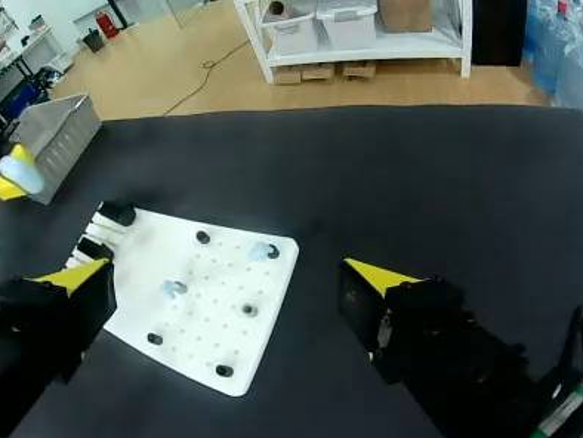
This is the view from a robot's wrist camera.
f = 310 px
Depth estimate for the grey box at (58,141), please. 44.0 cm.
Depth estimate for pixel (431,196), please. 29.4 cm.
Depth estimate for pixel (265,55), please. 156.7 cm.
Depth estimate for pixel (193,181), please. 38.7 cm.
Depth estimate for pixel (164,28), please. 275.3 cm.
